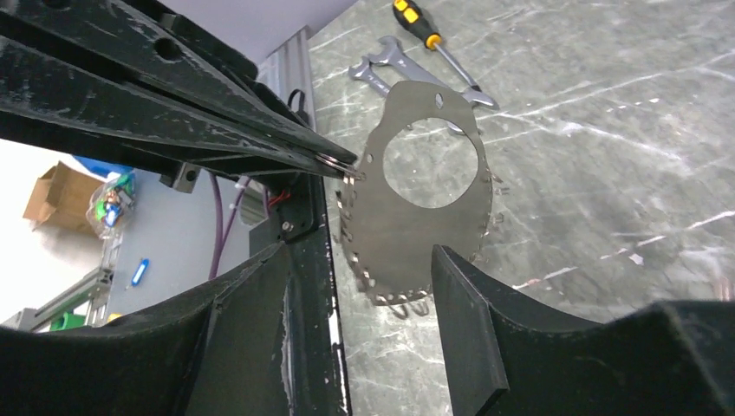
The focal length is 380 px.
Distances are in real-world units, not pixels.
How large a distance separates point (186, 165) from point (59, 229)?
9.408ft

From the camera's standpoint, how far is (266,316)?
0.371 ft

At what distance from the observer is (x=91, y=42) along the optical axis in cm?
12.4

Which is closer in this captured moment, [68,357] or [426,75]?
[68,357]

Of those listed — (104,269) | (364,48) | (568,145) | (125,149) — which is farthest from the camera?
(104,269)

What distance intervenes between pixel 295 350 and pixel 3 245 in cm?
266.8

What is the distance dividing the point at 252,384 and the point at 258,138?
0.090 m

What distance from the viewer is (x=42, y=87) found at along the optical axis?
120 millimetres

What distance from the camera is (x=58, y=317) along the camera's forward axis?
0.750 meters

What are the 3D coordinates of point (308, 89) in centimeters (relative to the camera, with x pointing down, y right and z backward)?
(-17.6, -10.0, -56.9)

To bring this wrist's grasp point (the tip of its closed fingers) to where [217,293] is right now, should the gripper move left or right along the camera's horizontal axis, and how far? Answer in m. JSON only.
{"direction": "left", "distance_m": 0.034}

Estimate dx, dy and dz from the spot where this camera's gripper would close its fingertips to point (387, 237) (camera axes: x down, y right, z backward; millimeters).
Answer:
(-4, 11, -20)

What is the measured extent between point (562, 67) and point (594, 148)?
0.304 feet

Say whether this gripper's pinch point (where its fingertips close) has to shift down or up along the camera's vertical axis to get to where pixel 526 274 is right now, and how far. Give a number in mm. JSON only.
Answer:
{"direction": "down", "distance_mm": 34}

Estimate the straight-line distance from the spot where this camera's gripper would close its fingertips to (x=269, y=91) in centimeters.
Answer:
10.3

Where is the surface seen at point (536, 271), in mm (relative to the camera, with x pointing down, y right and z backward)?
(50, 126, -289)

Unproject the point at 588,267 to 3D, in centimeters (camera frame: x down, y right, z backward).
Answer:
(4.4, 15.5, -27.0)

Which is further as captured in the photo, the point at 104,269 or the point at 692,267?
the point at 104,269

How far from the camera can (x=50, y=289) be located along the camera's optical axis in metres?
2.224

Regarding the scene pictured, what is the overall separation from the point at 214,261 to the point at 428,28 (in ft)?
1.356

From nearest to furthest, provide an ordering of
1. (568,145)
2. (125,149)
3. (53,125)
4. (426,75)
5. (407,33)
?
(53,125) < (125,149) < (568,145) < (426,75) < (407,33)

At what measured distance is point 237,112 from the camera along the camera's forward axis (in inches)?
5.65

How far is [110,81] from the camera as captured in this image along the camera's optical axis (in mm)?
131

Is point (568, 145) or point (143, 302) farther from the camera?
point (143, 302)

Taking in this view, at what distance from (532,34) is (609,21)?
0.221 feet

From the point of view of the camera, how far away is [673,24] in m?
0.303

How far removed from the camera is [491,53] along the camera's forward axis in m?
0.398
